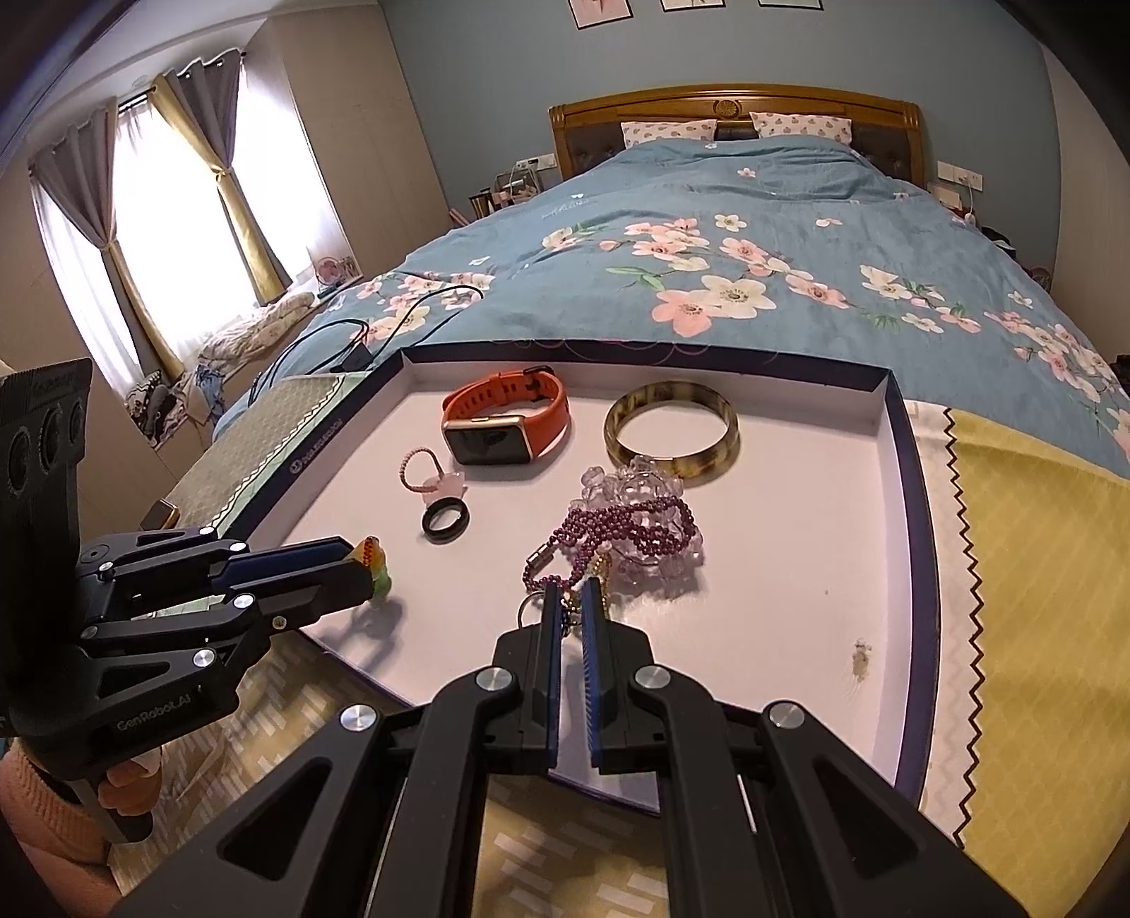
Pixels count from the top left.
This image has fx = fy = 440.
(1) Identify whichever of the tray at (810,600) and the orange watch at (496,438) lies farther from the camera.
[1] the orange watch
[2] the tray
Solution: [1] the orange watch
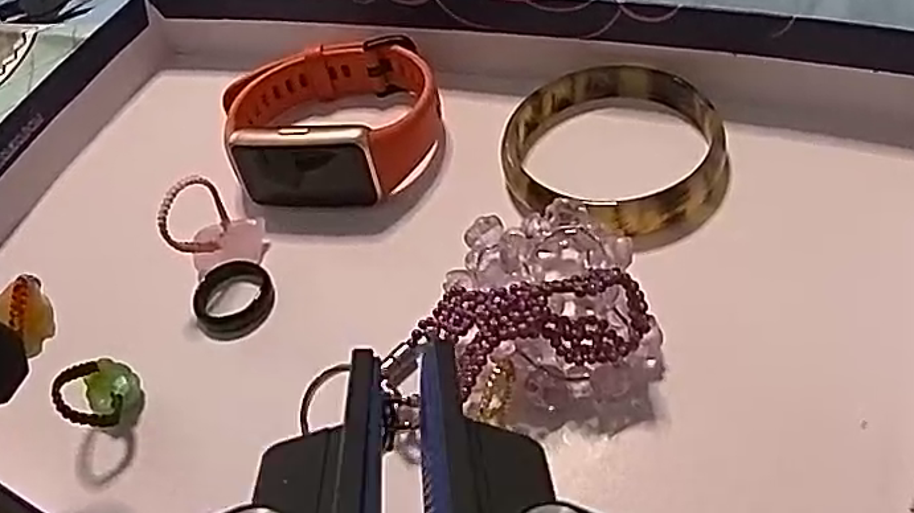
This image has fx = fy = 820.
(2) Identify whichever of the orange watch at (282,161) and the tray at (848,406) lies farther from the camera.
[1] the tray
[2] the orange watch
Solution: [2] the orange watch
